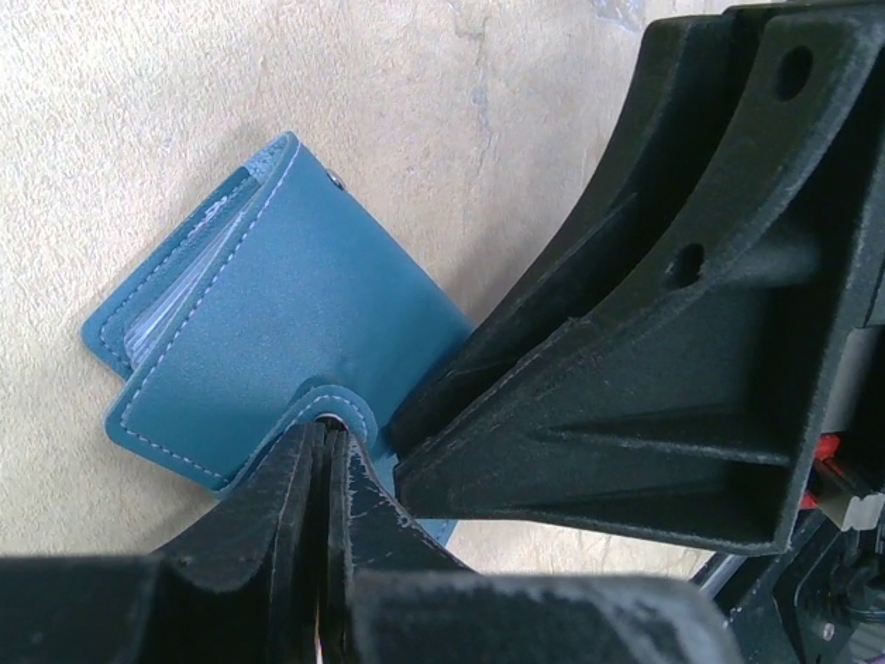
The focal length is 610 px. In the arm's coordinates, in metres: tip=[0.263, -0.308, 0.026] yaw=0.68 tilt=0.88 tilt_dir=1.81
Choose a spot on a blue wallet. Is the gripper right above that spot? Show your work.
Blue wallet: at (279, 323)
Spot straight below the gripper: (287, 424)
Error right in the picture ≈ -0.010 m
Error up in the picture ≈ 0.029 m
Picture right, in the arm's axes = (cos(yaw), sin(yaw)) = (cos(0.68), sin(0.68)) = (0.778, 0.629)
Picture up, in the arm's axes = (-sin(yaw), cos(yaw)) = (-0.629, 0.778)
Move = error right · picture right + error up · picture up = -0.010 · (0.778, 0.629) + 0.029 · (-0.629, 0.778) = (-0.026, 0.016) m
New position = tip + move = (0.263, -0.308) + (-0.026, 0.016) = (0.237, -0.292) m
Length of the move = √((-0.026)² + 0.016²) = 0.031 m
Lined up (within 0.02 m)? 0.031 ≥ 0.02, so no
